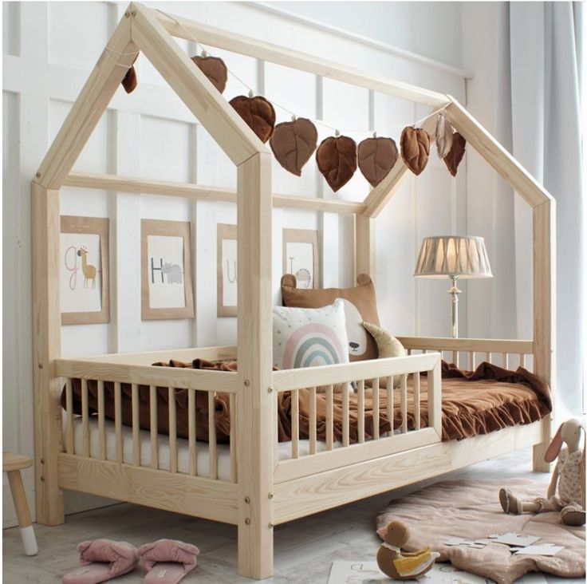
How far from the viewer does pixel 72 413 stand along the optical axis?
8.33ft

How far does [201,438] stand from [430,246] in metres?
1.78

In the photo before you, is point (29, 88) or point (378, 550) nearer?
point (378, 550)

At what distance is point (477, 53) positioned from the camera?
4.43 meters

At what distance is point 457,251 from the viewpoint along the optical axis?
3633mm

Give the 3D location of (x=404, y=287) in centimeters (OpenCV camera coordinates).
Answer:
(54, -2, 403)

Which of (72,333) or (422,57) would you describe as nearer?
(72,333)

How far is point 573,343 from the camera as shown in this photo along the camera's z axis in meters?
3.98

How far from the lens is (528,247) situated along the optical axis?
412 cm

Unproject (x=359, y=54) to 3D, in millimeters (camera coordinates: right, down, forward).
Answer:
(300, -1082, 3803)

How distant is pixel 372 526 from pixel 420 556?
50cm

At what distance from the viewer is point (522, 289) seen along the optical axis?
13.6 feet

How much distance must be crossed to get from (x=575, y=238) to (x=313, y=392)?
226 centimetres

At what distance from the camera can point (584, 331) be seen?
13.1 ft

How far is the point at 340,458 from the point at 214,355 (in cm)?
88

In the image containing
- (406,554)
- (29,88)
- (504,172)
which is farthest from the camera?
(504,172)

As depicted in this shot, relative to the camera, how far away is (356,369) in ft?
7.66

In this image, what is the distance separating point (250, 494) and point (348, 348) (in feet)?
4.51

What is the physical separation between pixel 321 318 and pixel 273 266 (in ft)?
1.20

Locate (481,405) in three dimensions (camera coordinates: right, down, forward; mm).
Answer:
(636, 385, 2824)

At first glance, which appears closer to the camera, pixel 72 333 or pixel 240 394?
pixel 240 394

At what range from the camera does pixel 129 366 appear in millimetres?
2342

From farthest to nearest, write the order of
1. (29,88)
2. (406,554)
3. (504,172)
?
(504,172), (29,88), (406,554)
